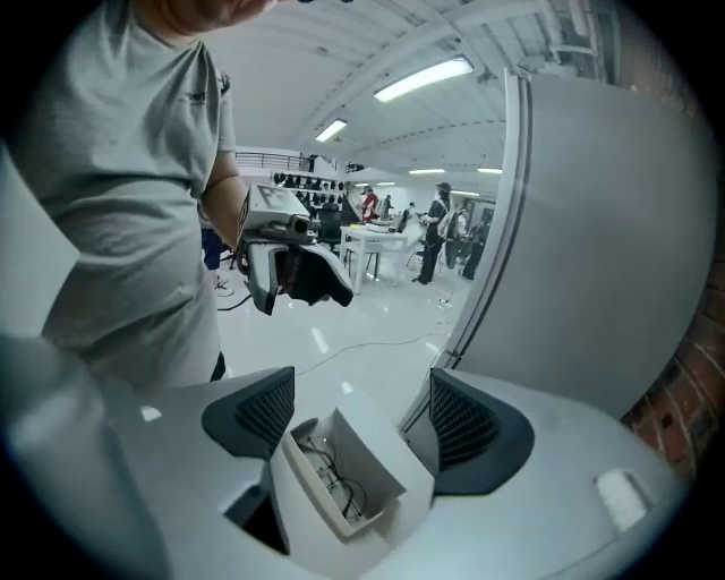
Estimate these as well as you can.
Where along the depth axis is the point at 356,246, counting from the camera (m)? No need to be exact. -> 2.3
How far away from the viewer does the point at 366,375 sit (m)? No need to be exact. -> 1.1
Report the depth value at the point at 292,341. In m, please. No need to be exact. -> 1.3
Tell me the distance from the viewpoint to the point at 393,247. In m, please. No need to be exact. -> 2.5
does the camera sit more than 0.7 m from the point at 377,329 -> Yes
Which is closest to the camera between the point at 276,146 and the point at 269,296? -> point at 269,296
